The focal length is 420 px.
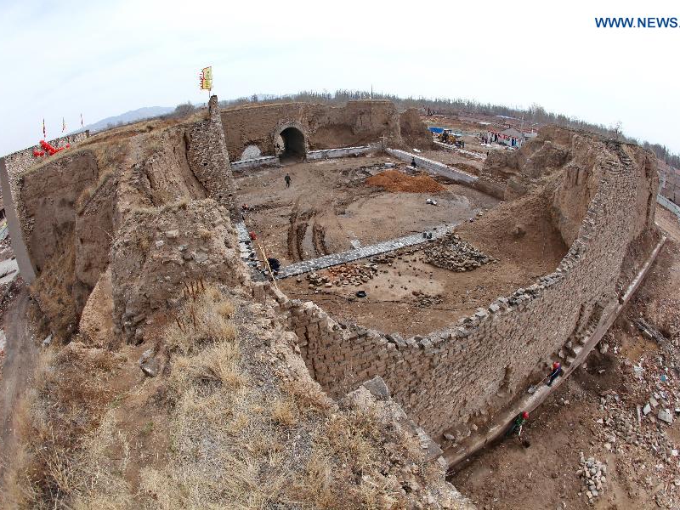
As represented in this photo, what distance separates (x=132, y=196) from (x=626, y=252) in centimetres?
1549

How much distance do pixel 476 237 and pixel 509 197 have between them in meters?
5.74

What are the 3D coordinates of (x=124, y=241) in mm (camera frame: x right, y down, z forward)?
(-3659, -225, 7120)

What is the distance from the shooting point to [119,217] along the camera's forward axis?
917 centimetres

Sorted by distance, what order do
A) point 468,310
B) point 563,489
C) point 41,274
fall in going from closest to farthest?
point 563,489 < point 468,310 < point 41,274

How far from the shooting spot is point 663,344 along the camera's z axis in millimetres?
11436

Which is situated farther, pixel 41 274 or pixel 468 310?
pixel 41 274

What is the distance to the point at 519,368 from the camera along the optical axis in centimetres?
869

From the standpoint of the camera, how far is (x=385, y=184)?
22.0 metres

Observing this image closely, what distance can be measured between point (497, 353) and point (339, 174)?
58.9ft

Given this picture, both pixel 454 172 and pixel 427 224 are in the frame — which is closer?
pixel 427 224

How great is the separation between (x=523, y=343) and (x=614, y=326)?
552 cm

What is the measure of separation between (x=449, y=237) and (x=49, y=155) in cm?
1530

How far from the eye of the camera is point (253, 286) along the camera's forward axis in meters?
5.40

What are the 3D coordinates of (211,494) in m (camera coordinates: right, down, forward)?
(-0.90, 1.68, 2.93)

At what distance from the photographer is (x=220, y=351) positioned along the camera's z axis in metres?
4.25

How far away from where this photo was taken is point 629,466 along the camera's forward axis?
803 cm

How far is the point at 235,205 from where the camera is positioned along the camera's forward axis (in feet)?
54.9

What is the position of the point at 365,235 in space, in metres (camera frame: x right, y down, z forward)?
(0.98, -0.78, 16.21)

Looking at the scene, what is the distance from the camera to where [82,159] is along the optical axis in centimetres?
1385

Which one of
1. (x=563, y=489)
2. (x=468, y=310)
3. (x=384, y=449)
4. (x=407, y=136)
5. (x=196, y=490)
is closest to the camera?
(x=196, y=490)

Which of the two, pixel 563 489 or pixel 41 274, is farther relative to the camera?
pixel 41 274

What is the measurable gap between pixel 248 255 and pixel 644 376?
10881 millimetres
